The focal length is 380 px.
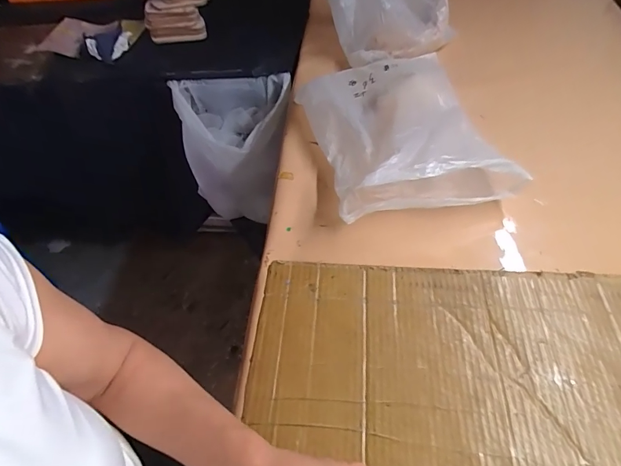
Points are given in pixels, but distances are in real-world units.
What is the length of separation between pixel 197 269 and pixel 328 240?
3.332 ft

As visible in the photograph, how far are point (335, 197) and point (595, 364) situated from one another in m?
0.38

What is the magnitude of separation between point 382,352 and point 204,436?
8.76 inches

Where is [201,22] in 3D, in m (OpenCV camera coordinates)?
(-0.263, -0.508, 0.921)

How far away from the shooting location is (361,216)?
21.75 inches

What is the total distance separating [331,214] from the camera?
571 millimetres

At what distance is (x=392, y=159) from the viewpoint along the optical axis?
19.69 inches

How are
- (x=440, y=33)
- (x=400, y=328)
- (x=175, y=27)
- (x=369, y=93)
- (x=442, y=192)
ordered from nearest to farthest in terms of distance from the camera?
(x=400, y=328) → (x=442, y=192) → (x=369, y=93) → (x=440, y=33) → (x=175, y=27)

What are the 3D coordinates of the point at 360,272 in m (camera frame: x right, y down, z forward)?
(0.067, 0.054, 0.518)

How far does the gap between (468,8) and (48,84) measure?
1.13 m

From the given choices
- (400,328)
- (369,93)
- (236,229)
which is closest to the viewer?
(400,328)

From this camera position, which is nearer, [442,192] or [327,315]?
[327,315]

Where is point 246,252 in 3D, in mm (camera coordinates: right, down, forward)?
(-242, 76, 1444)

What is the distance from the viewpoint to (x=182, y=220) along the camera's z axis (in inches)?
53.21

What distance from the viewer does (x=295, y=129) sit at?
2.268 feet

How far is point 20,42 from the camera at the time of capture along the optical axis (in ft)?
3.24

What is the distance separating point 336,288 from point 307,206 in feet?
0.48

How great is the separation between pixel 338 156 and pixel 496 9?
2.824 ft

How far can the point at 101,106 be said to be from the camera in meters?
0.94

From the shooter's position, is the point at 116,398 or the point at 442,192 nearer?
the point at 116,398

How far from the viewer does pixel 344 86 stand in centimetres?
69.5

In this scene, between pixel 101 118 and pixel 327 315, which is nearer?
pixel 327 315

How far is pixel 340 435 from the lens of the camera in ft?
1.32
